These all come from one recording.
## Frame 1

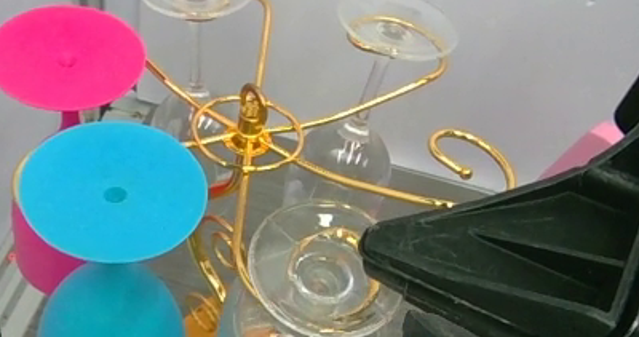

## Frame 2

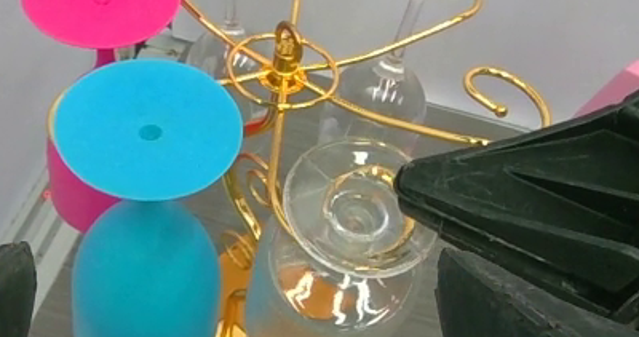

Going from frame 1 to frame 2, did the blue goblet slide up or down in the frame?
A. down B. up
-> B
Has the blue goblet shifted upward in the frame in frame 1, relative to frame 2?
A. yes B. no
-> B
